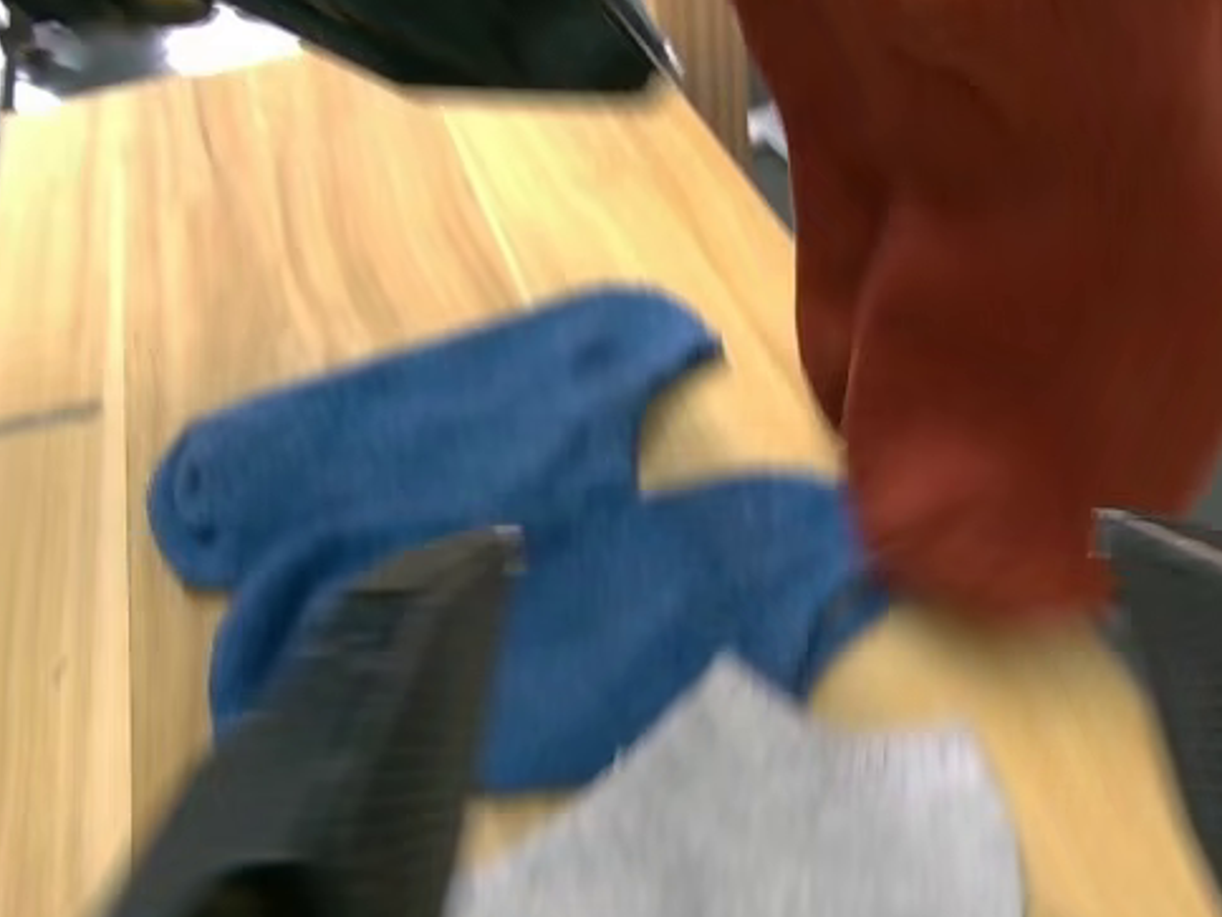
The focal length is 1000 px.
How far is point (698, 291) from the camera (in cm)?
37.0
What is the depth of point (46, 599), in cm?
28.5
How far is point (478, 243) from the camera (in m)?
0.396
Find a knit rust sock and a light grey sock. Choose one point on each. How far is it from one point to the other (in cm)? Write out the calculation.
Knit rust sock: pixel (483, 425), depth: about 32.4 cm
Light grey sock: pixel (773, 885), depth: about 23.0 cm
Gap in the image plane: about 14.1 cm
Depth gap = 32.4 - 23.0 = 9.4 cm
Distance = sqrt(gap in the image plane^2 + depth gap^2) = sqrt(14.1^2 + 9.4^2) = 16.9 cm
